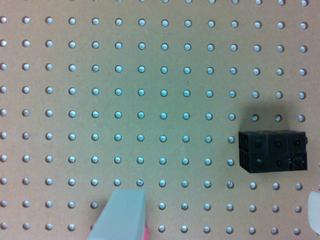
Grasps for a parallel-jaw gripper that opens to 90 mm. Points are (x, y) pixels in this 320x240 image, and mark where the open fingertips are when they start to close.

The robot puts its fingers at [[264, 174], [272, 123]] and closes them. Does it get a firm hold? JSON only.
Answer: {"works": true}

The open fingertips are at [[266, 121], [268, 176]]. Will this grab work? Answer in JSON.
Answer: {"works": true}

